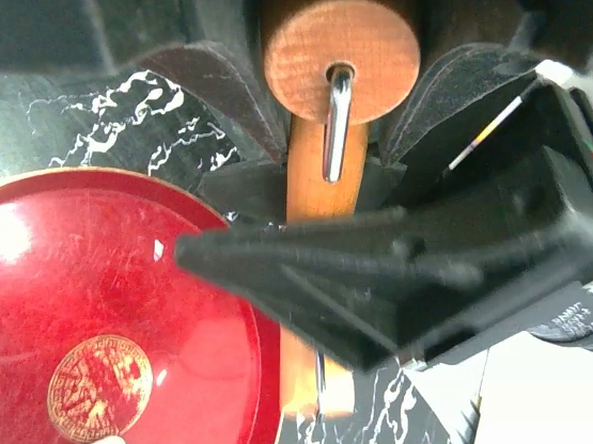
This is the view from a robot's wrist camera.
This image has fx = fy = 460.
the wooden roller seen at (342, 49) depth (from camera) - 8.7 centimeters
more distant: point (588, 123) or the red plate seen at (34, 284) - The red plate seen at (34, 284)
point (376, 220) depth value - 13.4 centimeters
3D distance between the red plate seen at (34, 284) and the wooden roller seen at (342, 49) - 29.4 centimeters
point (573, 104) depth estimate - 13.3 centimeters
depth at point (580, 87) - 13.8 centimeters
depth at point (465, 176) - 15.2 centimeters
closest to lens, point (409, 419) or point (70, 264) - Point (70, 264)
